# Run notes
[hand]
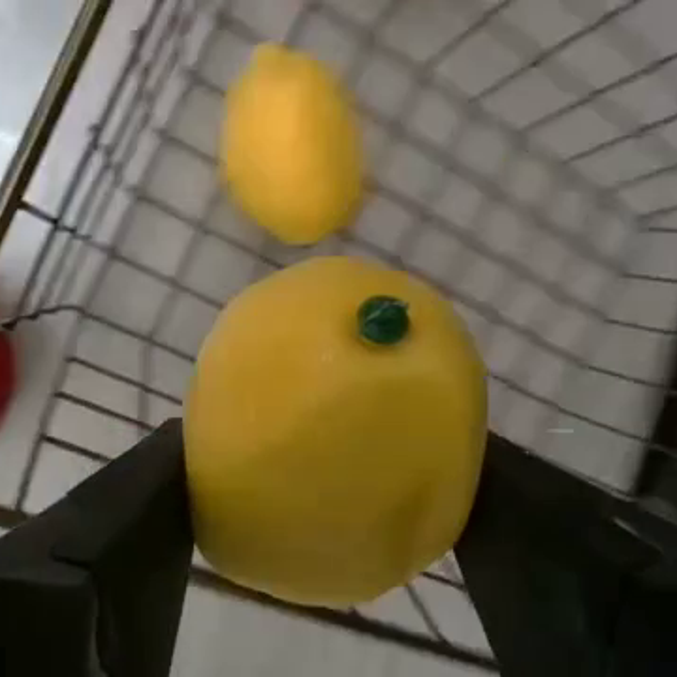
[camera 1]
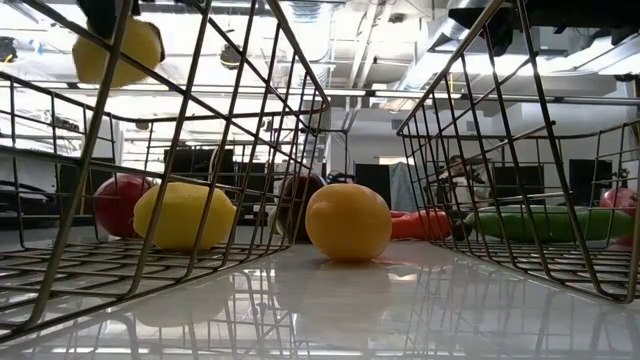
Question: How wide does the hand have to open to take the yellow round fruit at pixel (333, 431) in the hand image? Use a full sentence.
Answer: Width-wise, the yellow round fruit at pixel (333, 431) in the hand image comes in at 41 millimeters.

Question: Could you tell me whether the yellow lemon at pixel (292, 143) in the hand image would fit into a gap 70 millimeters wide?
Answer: yes

